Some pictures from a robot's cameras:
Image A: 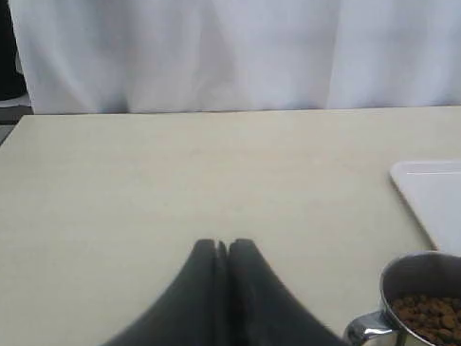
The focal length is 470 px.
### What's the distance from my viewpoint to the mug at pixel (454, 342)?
around 10.6 inches

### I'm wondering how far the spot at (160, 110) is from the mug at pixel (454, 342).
around 19.2 inches

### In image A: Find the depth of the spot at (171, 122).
around 25.0 inches

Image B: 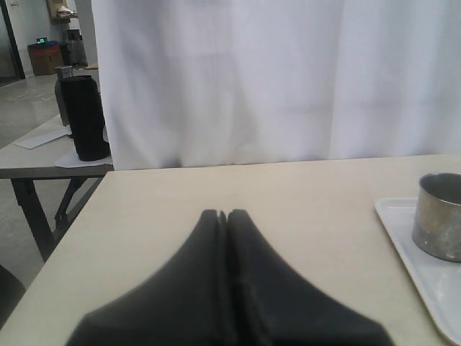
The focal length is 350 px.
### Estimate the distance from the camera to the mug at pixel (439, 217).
around 15.8 inches

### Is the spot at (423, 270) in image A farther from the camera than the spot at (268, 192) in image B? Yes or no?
no

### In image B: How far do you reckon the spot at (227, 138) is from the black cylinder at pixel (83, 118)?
around 12.1 inches

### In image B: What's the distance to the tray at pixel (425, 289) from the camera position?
around 14.6 inches

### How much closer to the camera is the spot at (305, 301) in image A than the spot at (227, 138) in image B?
11.9 inches

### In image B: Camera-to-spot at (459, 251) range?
around 15.9 inches

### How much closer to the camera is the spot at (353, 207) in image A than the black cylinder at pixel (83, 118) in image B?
10.6 inches

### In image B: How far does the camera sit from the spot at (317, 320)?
around 2.3 inches

